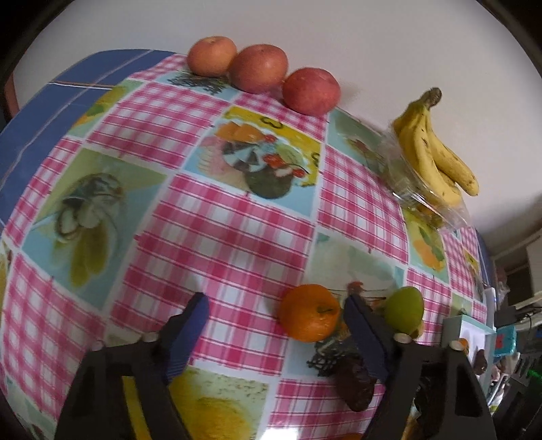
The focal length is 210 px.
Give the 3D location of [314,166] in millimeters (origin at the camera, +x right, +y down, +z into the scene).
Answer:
(41, -72, 198)

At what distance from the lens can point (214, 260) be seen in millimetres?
135

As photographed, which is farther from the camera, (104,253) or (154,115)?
(154,115)

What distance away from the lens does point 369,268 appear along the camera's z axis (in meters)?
0.17

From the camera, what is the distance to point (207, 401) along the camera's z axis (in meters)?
0.10

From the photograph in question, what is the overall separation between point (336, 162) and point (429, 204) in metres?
0.13

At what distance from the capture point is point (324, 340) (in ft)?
0.46

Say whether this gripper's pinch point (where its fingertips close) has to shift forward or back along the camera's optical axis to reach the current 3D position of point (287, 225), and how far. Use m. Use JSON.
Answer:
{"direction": "forward", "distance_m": 0.031}

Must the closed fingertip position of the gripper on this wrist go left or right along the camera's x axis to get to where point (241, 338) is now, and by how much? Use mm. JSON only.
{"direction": "left", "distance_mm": 21}

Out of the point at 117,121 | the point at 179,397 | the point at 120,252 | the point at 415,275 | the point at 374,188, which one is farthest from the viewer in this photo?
the point at 374,188

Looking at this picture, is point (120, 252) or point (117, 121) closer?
point (120, 252)

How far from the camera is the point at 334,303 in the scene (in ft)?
0.40

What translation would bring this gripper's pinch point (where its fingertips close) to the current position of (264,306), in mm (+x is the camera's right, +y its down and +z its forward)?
(-7, 12, 5)

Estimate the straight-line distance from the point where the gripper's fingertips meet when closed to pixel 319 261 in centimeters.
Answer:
4.9

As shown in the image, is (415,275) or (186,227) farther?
(415,275)

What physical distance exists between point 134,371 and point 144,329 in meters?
0.06

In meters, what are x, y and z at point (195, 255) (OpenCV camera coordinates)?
(-0.053, 0.012, 0.132)

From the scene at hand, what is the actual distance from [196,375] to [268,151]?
190 mm

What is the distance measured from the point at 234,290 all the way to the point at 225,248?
2.9cm

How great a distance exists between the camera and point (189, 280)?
125 millimetres

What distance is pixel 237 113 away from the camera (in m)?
0.19

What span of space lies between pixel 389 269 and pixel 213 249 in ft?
0.53

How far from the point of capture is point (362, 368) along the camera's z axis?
0.365 ft

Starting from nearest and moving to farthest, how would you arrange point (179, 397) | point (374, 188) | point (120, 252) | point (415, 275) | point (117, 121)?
point (179, 397), point (120, 252), point (117, 121), point (415, 275), point (374, 188)

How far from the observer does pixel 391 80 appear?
8.65 inches

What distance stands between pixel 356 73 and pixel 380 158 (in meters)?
0.15

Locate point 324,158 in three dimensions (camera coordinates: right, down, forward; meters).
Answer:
(0.054, -0.085, 0.209)
